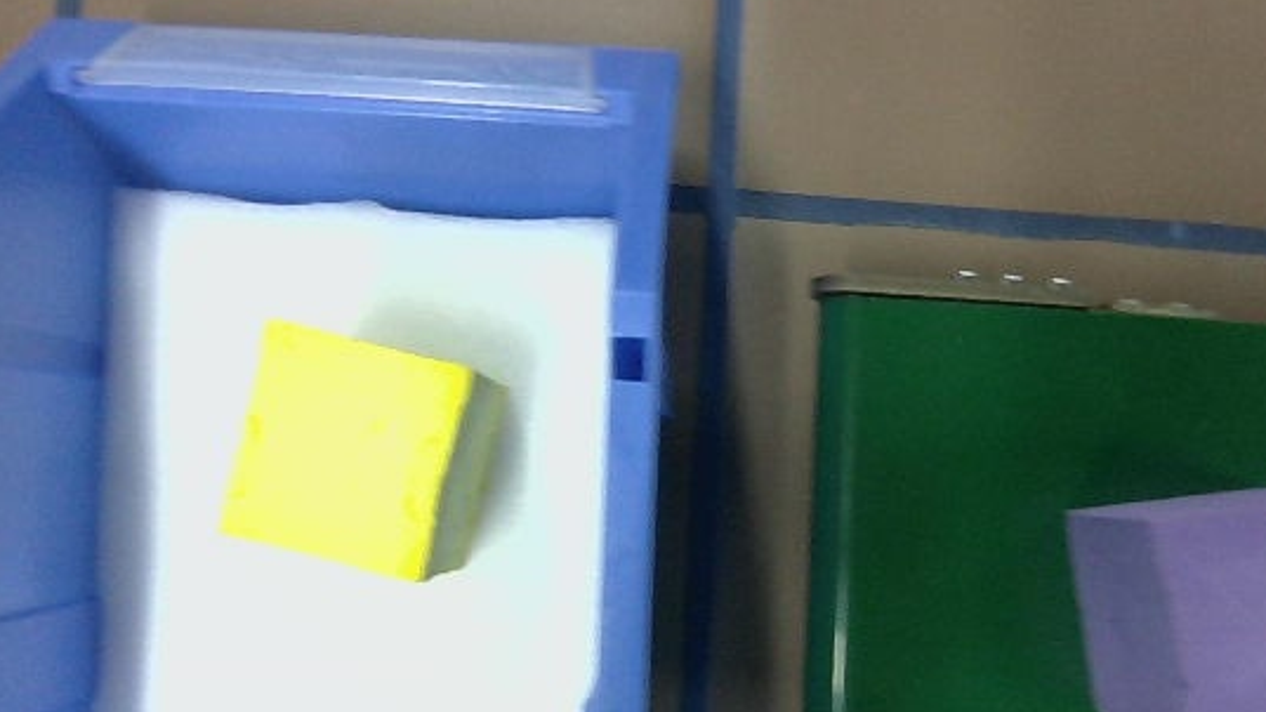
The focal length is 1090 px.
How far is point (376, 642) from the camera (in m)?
0.36
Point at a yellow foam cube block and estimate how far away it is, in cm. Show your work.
Position in the image: (354, 451)
Endpoints: (336, 559), (388, 349)
Span in pixels = sqrt((388 - 336)**2 + (559 - 349)**2) = 216 px
Physical span ~ 6.0 cm
Depth = focal length * physical span / span in pixels = 1090 * 6.0 / 216 = 30.3 cm
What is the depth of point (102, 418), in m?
0.36
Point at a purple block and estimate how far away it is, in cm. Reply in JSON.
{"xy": [1241, 611], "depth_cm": 28.1}
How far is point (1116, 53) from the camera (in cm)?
39.1
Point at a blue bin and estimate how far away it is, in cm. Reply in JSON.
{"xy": [55, 133], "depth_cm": 32.8}
